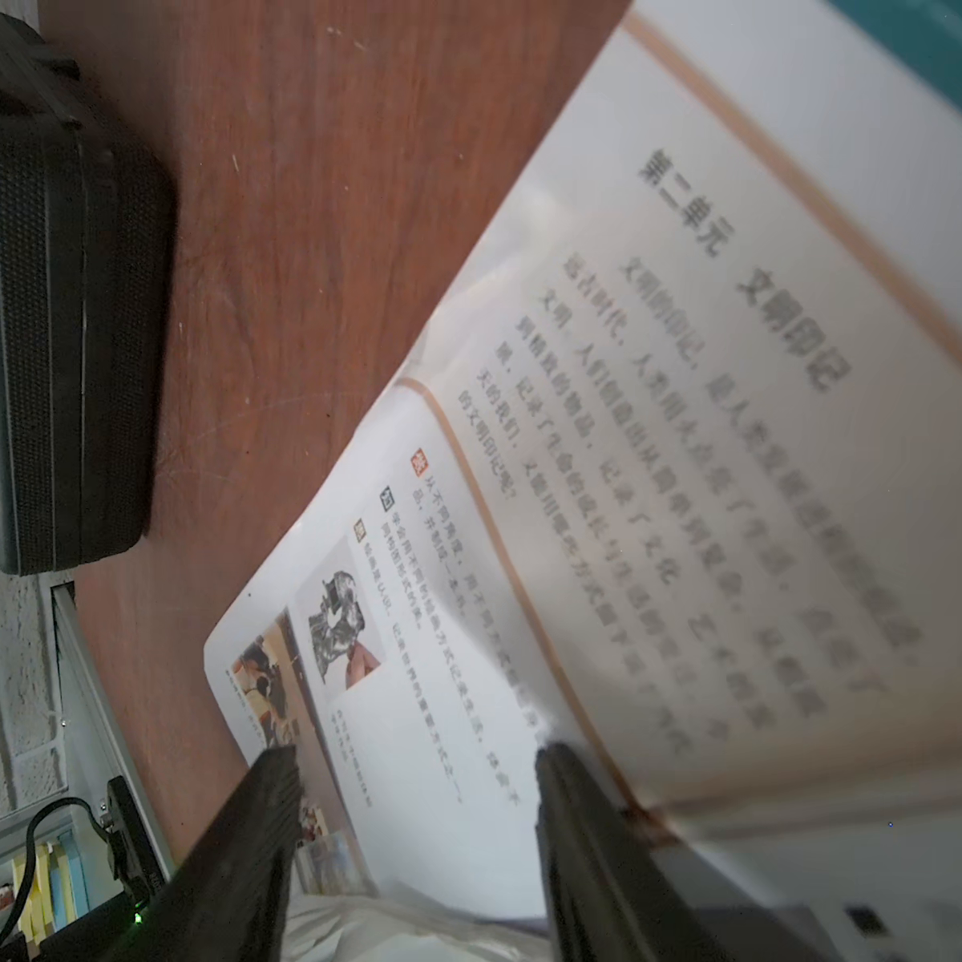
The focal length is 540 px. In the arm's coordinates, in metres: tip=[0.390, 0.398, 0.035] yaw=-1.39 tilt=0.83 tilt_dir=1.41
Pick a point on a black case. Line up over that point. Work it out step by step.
Black case: at (65, 333)
Going straight down, the gripper lands at: (513, 717)
Gap right in the image ~ -0.184 m
Gap up in the image ~ 0.074 m
Image right, in the arm's axes = (cos(yaw), sin(yaw)) = (cos(-1.39), sin(-1.39)) = (0.180, -0.984)
Image up, in the arm's axes = (-sin(yaw), cos(yaw)) = (0.984, 0.180)
Move = gap right * image right + gap up * image up = -0.184 * (0.180, -0.984) + 0.074 * (0.984, 0.180) = (0.040, 0.194) m
Goal = tip + move = (0.390, 0.398) + (0.040, 0.194) = (0.430, 0.592) m
Length of the move = sqrt(0.040**2 + 0.194**2) = 0.198 m
Already lined up (within 0.02 m)? 0.198 >= 0.02, so no
